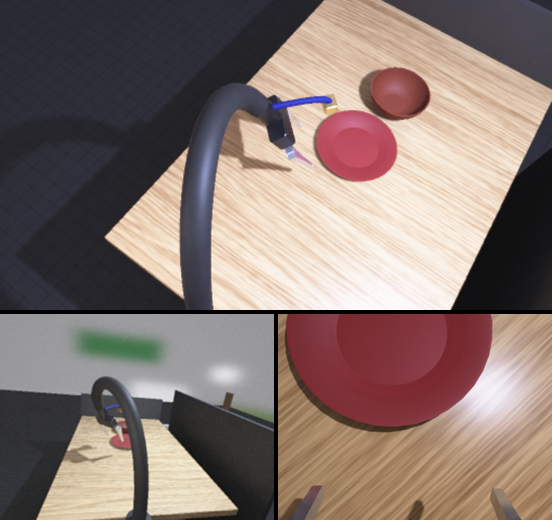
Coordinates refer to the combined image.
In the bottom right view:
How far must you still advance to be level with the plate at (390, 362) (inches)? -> Around 5.4 in.
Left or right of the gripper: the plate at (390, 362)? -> Left.
